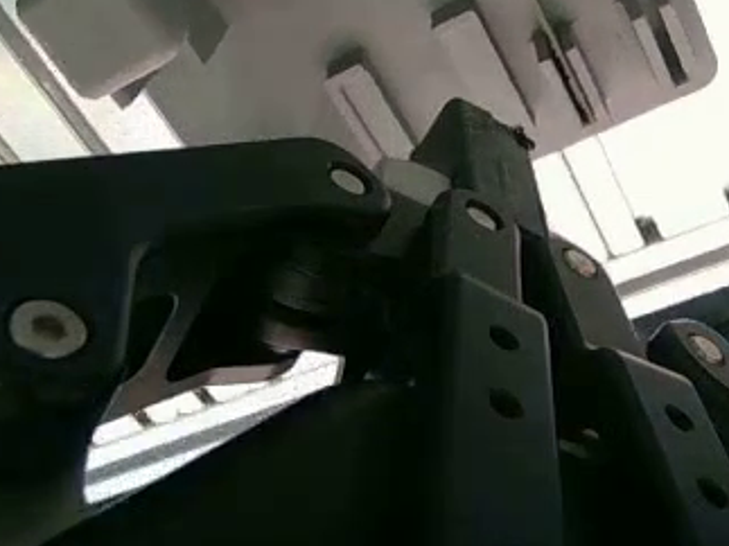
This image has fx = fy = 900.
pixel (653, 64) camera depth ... 12 inches
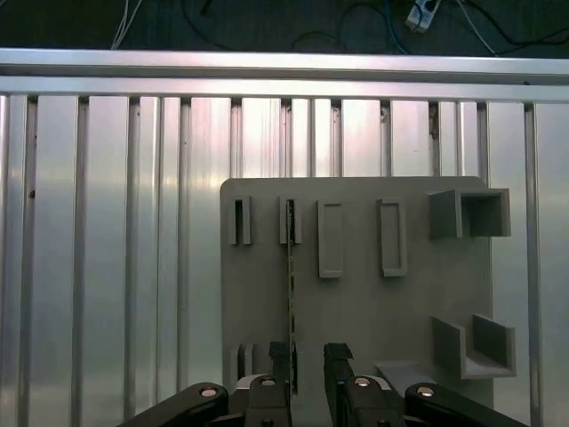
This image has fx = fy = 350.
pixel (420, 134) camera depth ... 11 inches
